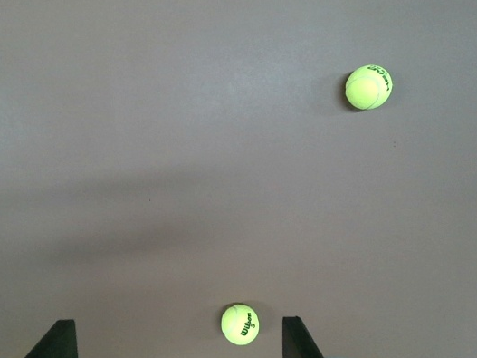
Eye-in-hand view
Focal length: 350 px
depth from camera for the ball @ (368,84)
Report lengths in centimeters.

Depth: 52.7 centimeters.

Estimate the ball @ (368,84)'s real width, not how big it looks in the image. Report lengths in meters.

I'd estimate 0.066 meters.

